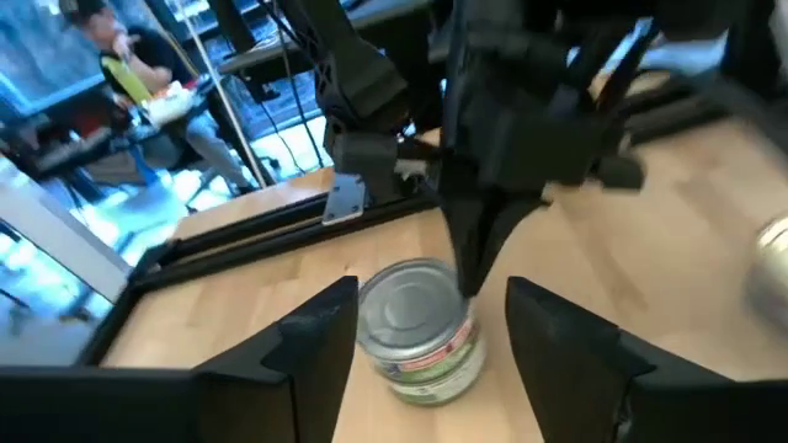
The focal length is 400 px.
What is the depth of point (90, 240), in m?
1.540
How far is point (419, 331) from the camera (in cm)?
25.2
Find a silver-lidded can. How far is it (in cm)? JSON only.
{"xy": [419, 331], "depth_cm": 25.2}
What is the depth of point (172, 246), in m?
0.555
